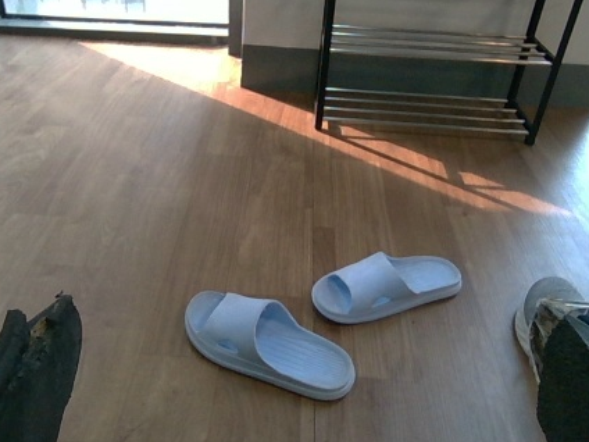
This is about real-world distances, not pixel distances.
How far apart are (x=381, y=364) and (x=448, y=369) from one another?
86 millimetres

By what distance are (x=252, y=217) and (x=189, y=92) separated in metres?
0.60

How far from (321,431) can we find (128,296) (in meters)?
0.33

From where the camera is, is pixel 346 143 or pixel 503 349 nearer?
pixel 503 349

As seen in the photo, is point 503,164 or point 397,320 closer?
point 397,320

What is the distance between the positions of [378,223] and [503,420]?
15.33 inches

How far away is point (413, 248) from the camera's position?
93.7cm

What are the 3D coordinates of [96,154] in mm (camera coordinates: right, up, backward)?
(-419, 140, -1140)

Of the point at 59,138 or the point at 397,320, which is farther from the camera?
the point at 59,138

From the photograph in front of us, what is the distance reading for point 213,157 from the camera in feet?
3.78

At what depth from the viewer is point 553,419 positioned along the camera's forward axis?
0.314 feet

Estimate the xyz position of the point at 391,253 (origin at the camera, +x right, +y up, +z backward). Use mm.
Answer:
(155, -52, -919)

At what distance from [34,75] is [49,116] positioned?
0.28 metres

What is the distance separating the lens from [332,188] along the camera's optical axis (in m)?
1.08

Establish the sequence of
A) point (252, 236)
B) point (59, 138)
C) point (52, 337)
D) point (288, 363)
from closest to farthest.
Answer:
point (52, 337), point (288, 363), point (252, 236), point (59, 138)

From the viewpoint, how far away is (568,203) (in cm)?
107.6

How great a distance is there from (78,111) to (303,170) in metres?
0.60

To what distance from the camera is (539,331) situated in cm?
10.1

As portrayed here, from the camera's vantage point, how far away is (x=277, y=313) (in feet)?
2.48

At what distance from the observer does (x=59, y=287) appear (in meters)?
0.81

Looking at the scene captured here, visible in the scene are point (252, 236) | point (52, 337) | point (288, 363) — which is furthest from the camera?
point (252, 236)

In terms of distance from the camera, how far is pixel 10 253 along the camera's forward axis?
2.811 feet

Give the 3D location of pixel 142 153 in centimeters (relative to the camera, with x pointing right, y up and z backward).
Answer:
(-32.4, 14.4, -115.5)
